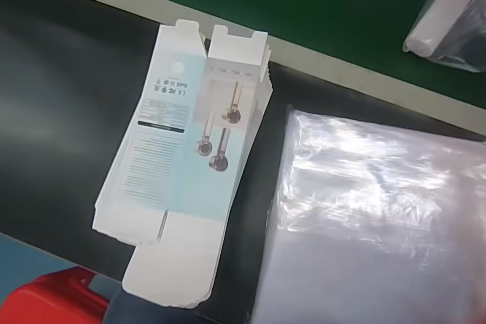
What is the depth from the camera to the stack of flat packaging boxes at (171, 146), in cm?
29.7
